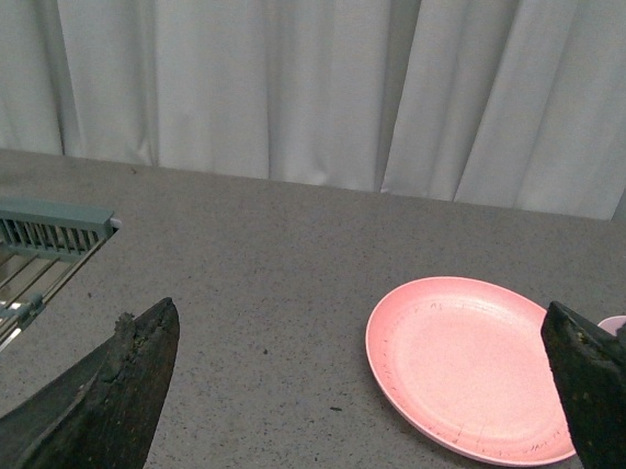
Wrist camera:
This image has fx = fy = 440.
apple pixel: Not found.
nearer to lens (pixel column 362, row 241 / the plate at pixel column 465, row 364): The plate at pixel column 465, row 364.
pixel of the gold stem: Not in the image.
